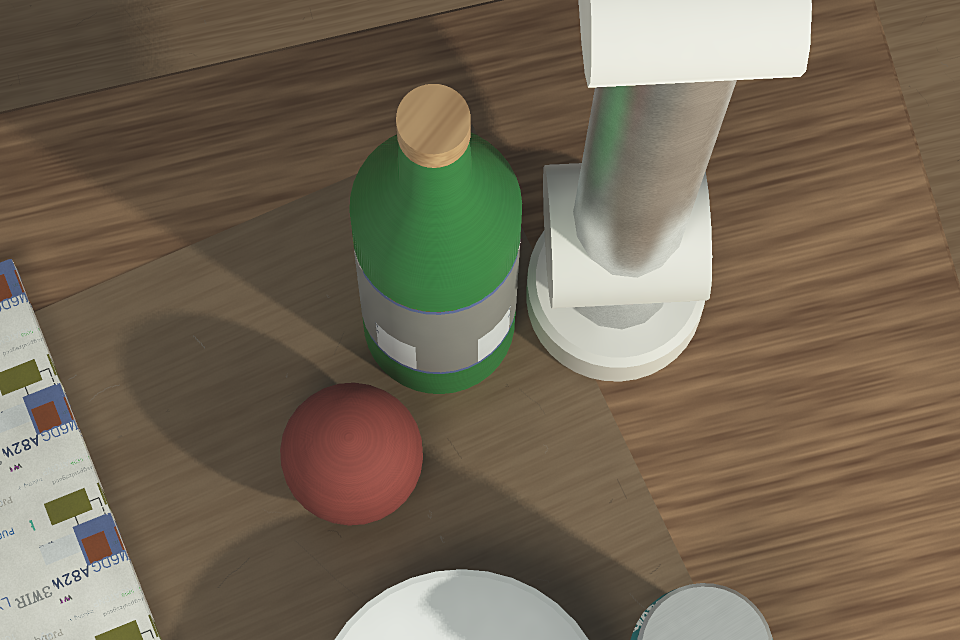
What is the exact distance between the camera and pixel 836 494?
1439mm

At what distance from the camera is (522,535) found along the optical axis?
1432 millimetres

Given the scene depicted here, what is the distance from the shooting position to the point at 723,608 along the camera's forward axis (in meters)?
1.312

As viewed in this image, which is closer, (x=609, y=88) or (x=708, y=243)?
(x=609, y=88)

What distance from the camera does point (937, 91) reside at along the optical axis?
2228 millimetres

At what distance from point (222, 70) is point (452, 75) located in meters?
0.118

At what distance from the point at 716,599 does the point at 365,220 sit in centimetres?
23.5

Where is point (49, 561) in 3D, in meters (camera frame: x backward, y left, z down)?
(-1.402, 0.207, 0.116)

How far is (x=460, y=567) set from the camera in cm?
142.7

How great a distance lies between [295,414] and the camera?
1397 mm

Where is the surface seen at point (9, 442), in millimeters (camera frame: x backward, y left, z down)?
(-1417, 229, 60)

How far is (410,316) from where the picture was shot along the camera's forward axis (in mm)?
1319

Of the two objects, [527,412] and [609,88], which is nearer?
[609,88]

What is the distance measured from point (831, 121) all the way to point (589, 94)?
0.408ft

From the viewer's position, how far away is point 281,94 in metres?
1.493

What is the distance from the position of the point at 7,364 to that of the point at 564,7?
34.0 cm

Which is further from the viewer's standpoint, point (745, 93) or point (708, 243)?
point (745, 93)
